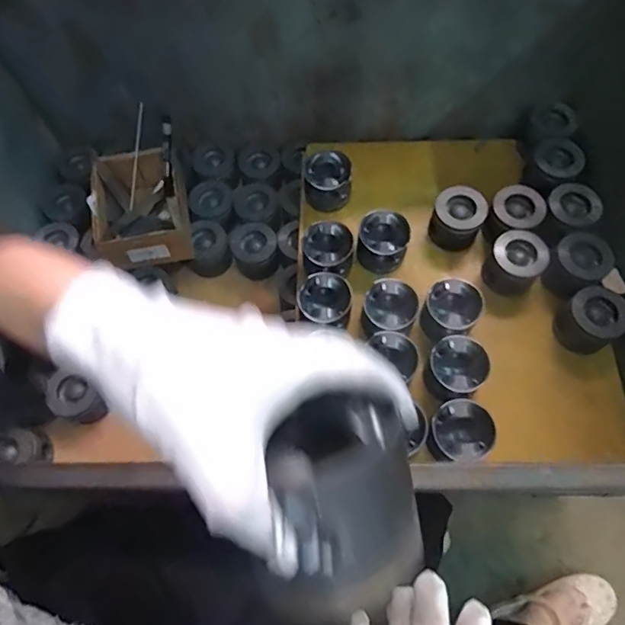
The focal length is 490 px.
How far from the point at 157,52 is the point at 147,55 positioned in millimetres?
19

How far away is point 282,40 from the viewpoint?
84.7cm

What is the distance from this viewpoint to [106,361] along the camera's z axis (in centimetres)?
19.9

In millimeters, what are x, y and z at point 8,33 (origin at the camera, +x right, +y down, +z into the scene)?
(-472, -433, 752)

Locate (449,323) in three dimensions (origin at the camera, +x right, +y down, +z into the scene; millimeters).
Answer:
(218, 18, 775)

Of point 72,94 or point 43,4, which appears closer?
point 43,4

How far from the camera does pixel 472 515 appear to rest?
101.0 centimetres

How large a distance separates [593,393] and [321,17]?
0.750 m

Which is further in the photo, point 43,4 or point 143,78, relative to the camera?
point 143,78

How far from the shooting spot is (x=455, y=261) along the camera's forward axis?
910 millimetres

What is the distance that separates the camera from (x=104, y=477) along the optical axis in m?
0.399

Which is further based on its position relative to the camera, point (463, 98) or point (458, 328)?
point (463, 98)

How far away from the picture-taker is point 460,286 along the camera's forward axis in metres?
0.804

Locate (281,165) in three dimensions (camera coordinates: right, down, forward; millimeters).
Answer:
(-66, -313, 1032)

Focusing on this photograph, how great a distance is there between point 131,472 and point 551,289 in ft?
2.352

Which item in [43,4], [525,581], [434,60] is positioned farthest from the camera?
[525,581]

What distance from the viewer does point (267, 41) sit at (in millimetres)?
851

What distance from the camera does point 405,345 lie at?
759mm

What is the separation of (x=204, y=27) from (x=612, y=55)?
71.0 cm

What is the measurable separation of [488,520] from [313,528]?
0.930 m

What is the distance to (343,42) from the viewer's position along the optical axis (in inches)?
33.09

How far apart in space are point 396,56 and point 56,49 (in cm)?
57.4

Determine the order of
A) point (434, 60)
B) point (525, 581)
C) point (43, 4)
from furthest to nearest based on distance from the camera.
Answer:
point (525, 581) > point (434, 60) > point (43, 4)
